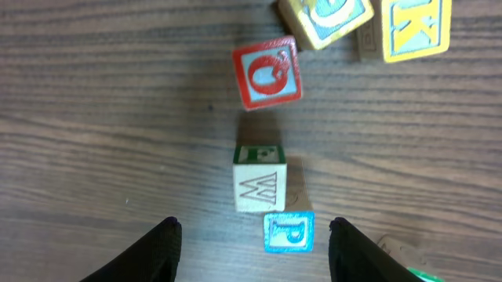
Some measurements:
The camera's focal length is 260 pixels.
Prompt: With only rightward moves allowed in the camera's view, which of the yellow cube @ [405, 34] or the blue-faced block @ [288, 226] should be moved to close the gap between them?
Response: the blue-faced block

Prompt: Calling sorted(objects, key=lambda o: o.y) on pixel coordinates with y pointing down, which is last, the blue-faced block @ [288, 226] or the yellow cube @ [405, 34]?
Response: the blue-faced block

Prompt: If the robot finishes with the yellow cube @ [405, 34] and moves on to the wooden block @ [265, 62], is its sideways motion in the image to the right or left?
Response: left

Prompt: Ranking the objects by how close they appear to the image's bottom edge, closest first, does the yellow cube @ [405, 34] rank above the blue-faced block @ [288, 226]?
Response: no

